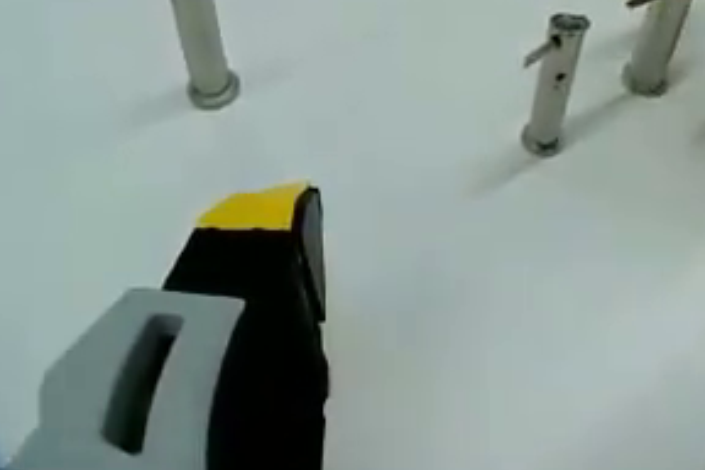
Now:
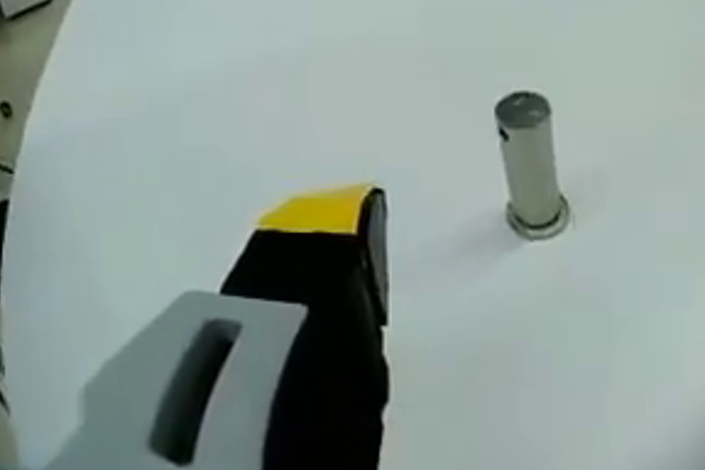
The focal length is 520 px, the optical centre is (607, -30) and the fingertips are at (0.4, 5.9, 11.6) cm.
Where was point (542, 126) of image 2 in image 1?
out of view
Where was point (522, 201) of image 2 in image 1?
[196, 73]
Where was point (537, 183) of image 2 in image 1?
[206, 52]
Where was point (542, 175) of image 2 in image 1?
[208, 43]
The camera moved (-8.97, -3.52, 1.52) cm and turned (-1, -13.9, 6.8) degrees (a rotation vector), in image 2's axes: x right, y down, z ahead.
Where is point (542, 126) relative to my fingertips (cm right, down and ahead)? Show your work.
In image 1: out of view, so can't triangulate
Estimated depth ≈ 17.0 cm
Right of the camera ≈ -2.2 cm
Down from the camera ≈ 5.3 cm
Offset = (right, down, depth) - fingertips = (-2.2, 5.3, 17.0) - (0.4, 5.9, 11.6) = (-2.6, -0.6, 5.4) cm
Between the fingers? no
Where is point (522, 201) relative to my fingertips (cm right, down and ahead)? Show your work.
In image 1: (196, 73)
Lens distortion: too large to triangulate
Estimated depth ≈ 18.5 cm
Right of the camera ≈ -3.3 cm
Down from the camera ≈ 9.0 cm
Offset = (right, down, depth) - fingertips = (-3.3, 9.0, 18.5) - (0.4, 5.9, 11.6) = (-3.7, 3.1, 6.9) cm
Between the fingers? no
